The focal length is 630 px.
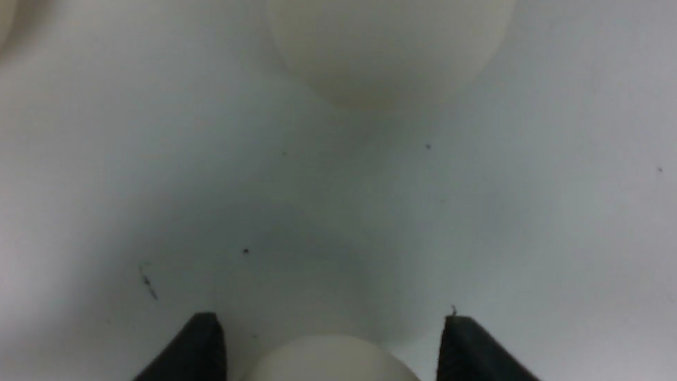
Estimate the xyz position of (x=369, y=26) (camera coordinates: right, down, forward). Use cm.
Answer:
(0.6, -3.3, 12.7)

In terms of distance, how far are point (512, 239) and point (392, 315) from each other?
0.031 meters

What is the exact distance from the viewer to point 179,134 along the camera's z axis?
0.387 ft

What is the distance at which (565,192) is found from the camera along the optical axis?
0.463ft

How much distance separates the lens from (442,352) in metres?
0.112

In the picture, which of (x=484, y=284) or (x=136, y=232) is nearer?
(x=136, y=232)

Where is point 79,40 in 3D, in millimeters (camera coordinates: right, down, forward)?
(-47, -27, 113)

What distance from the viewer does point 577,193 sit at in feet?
0.466

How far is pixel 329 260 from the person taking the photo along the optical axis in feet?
0.417

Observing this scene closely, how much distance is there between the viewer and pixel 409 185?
0.430 ft

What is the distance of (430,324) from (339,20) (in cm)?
6.6

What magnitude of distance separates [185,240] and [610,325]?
9.8 cm

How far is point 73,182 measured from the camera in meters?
0.113

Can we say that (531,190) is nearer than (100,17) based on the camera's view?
No

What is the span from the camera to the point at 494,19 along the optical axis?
0.135 meters

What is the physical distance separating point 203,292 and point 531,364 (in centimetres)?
7.5

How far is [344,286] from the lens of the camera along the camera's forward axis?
0.128 metres

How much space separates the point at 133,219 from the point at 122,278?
0.037 ft

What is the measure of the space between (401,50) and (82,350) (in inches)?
3.34

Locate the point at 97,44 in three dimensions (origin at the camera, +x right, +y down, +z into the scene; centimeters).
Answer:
(-4.4, -2.6, 11.4)

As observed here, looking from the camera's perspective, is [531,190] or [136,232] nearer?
[136,232]
